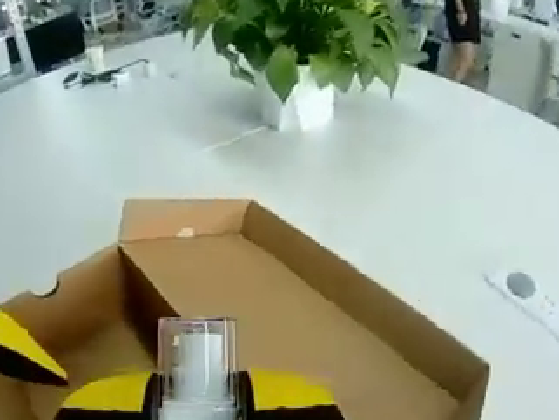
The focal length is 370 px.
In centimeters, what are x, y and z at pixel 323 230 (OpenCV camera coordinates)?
(5.3, 2.5, 43.9)

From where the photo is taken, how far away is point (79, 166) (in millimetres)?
584

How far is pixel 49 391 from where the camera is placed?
255mm

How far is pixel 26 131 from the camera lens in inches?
29.49

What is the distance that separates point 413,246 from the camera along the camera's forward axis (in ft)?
1.36

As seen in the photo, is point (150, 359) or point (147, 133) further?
point (147, 133)

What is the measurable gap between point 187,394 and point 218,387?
0.01m

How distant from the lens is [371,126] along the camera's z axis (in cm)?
65.8

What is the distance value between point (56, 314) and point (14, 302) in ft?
0.14

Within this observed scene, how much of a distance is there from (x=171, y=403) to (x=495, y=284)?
38.6cm

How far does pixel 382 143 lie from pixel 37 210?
57.7cm

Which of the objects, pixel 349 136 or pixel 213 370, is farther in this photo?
pixel 349 136

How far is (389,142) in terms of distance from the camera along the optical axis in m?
0.61

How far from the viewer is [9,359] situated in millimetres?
132

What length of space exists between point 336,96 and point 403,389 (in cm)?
64.7

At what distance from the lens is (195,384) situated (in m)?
0.11

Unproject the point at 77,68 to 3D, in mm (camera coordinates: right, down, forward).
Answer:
(-776, -576, 1221)

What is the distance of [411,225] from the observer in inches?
17.48

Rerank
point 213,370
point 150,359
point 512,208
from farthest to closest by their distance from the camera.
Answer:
point 512,208 > point 150,359 > point 213,370

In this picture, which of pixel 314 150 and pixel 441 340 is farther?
pixel 314 150

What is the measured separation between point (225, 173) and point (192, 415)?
0.46 m

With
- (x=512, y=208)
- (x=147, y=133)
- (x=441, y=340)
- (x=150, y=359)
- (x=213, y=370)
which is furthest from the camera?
(x=147, y=133)

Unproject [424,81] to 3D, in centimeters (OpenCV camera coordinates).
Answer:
(39.5, -33.0, 87.8)
